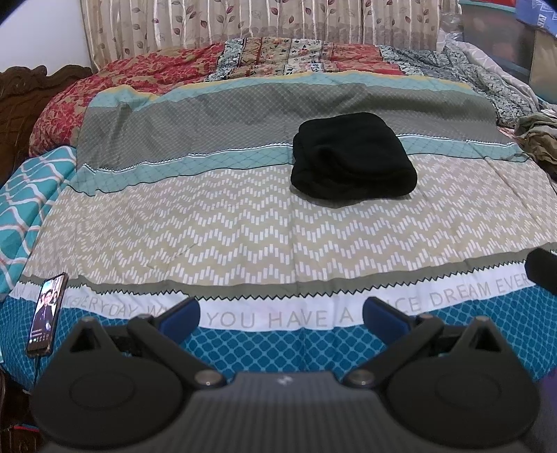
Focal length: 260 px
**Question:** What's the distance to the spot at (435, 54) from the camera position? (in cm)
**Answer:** 84.5 centimetres

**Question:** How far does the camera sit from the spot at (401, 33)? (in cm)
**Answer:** 98.3 centimetres

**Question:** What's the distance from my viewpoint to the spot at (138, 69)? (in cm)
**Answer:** 77.6 centimetres

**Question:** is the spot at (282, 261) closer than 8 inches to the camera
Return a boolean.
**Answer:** false

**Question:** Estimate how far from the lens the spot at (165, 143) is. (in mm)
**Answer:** 595 millimetres

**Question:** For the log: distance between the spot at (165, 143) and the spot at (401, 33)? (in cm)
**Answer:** 135.8 centimetres

